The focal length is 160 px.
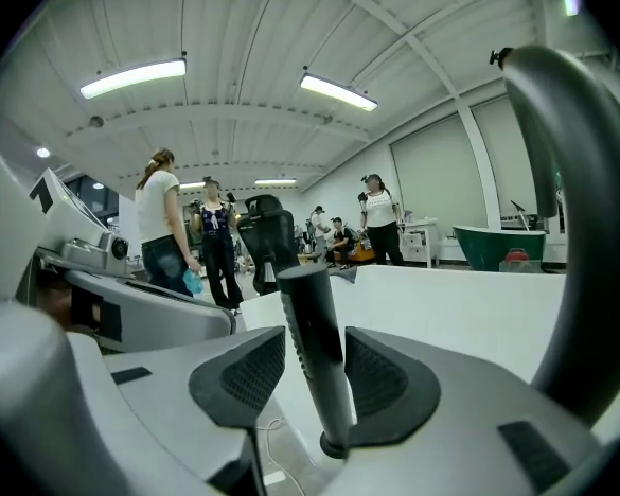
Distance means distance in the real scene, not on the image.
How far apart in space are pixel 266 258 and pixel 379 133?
3.52 metres

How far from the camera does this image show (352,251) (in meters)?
3.57

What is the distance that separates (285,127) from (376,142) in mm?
2134

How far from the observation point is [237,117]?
187.6cm

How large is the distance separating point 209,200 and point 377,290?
192.0cm

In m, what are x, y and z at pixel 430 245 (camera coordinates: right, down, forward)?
(1.990, -0.049, 2.276)

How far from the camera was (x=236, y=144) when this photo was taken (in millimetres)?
2917

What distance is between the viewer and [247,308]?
0.58 meters

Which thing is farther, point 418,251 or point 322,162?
point 322,162

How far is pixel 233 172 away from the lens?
12.523ft

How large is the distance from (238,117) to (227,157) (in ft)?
5.63

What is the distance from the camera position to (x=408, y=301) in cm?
66.5

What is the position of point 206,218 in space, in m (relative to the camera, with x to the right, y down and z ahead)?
(-1.175, -0.333, 1.627)

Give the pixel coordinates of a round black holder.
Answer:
[333,444]

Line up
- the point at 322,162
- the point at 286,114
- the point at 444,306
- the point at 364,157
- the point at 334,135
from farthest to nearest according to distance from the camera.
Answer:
the point at 322,162 > the point at 364,157 > the point at 334,135 > the point at 286,114 > the point at 444,306

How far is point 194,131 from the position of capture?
2135 mm

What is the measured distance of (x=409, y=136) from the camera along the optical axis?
2.58 m

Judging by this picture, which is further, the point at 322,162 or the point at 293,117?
the point at 322,162
